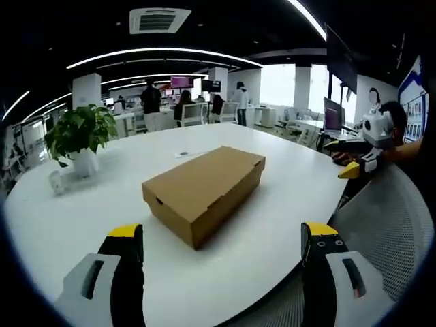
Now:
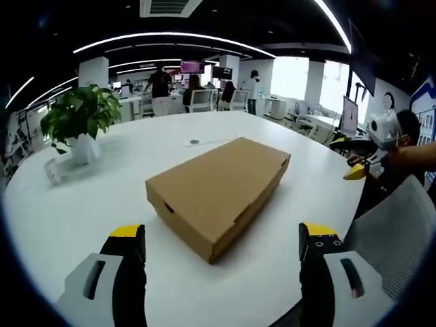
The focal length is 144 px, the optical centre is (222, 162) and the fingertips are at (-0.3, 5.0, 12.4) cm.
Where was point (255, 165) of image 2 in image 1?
[231, 167]
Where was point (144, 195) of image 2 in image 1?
[141, 197]
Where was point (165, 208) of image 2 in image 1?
[156, 202]
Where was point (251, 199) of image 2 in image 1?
[224, 192]
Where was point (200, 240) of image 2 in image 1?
[182, 224]
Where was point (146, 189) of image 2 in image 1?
[142, 190]
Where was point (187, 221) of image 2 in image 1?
[171, 207]
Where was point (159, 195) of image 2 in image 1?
[152, 193]
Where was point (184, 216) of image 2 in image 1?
[170, 205]
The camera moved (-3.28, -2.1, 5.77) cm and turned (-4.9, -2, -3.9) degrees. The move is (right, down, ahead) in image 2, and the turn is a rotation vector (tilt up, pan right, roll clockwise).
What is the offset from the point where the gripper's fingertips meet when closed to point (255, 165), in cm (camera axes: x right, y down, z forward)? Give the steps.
Match in image 1: (231, 167)
Lens distortion: small
With the camera's turn undone = (231, 167) rotated by (4.9, 2, 3.9) degrees = (236, 155)
Shift in x = 236 - 255 = -19 px
Pixels from centre = 236 - 222 = 14 px
Depth = (focal length × move right - pixels from centre × move ahead) / shift = (144 × (-3.28) - 14 × 5.77) / (-19) = (-472.32 - 80.78) / (-19) = -553.1 / (-19) = 29.1 cm
Right of the camera ≈ 6.8 cm
Down from the camera ≈ 0.7 cm
From the fingertips = (right, down, depth) - fingertips = (6.8, 0.7, 29.1) - (-0.3, 5.0, 12.4) = (7.1, -4.3, 16.7) cm
Would the fingertips close on that exact spot? no
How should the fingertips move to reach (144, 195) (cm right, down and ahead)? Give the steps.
Match in image 1: (141, 197)
Lens distortion: too large to triangulate
Depth by eye ≈ 30.2 cm
Right of the camera ≈ -18.7 cm
Down from the camera ≈ 8.0 cm
From the fingertips = (right, down, depth) - fingertips = (-18.7, 8.0, 30.2) - (-0.3, 5.0, 12.4) = (-18.4, 3.0, 17.8) cm
Would the fingertips close on that exact spot? no
